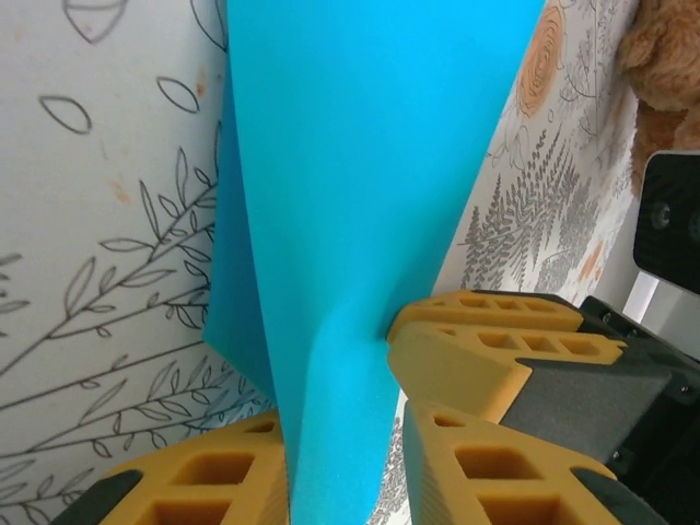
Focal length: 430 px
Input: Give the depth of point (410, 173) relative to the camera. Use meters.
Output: 0.116 m.
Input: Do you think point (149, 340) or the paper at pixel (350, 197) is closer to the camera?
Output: Point (149, 340).
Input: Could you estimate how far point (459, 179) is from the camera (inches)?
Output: 5.6 in.
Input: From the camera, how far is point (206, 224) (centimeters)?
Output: 7.6 cm.
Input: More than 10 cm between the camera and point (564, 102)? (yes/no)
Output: Yes.
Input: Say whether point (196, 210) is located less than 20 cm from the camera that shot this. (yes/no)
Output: Yes.
